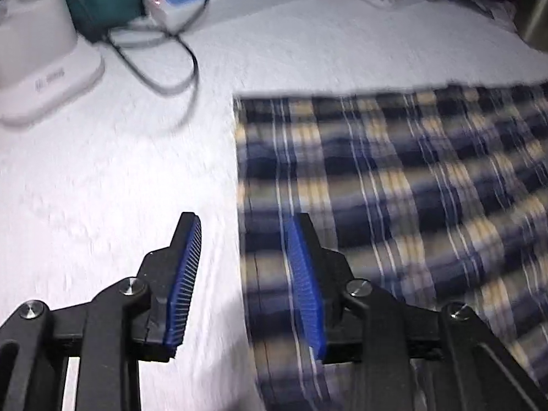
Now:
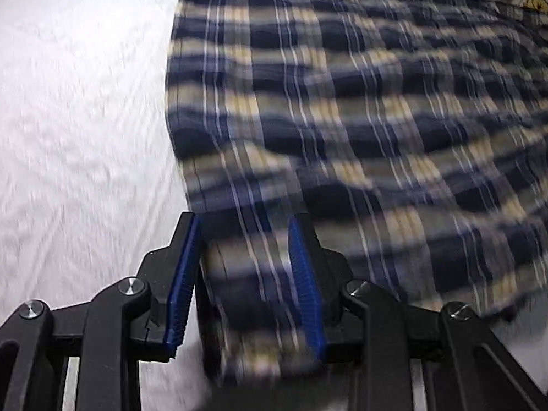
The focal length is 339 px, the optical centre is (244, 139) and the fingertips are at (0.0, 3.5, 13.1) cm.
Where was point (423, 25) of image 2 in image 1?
[511, 149]
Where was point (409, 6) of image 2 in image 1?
[496, 125]
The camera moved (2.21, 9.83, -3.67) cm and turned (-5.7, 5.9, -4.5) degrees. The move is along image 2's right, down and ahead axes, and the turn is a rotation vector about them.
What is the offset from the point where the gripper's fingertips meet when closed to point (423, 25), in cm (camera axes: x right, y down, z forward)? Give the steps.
Match in image 1: (511, 149)
Lens distortion: too large to triangulate
Depth by eye ≈ 24.2 cm
Right of the camera ≈ 14.9 cm
Down from the camera ≈ -9.6 cm
Offset = (right, down, depth) − fingertips = (14.9, -9.6, 24.2) − (0.0, 3.5, 13.1) = (14.9, -13.1, 11.1) cm
Would closing now pinch that exact spot? no
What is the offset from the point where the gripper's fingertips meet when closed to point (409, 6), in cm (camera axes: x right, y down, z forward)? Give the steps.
Match in image 1: (496, 125)
Lens distortion: too large to triangulate
Depth by eye ≈ 25.3 cm
Right of the camera ≈ 14.4 cm
Down from the camera ≈ -11.6 cm
Offset = (right, down, depth) − fingertips = (14.4, -11.6, 25.3) − (0.0, 3.5, 13.1) = (14.4, -15.1, 12.2) cm
Would closing now pinch that exact spot? no
